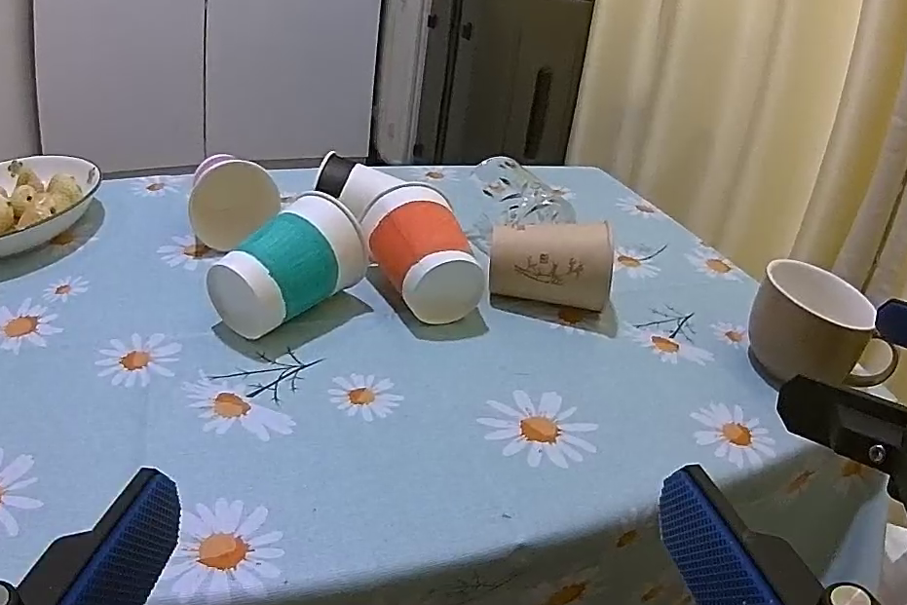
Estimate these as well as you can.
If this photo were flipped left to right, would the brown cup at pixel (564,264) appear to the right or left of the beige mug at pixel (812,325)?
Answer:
right
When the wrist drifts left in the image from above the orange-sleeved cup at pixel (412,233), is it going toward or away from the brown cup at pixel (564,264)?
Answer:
away from
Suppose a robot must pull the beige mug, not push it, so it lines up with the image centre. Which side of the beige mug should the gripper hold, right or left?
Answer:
left
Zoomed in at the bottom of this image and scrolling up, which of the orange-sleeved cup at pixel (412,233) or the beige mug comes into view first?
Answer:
the beige mug
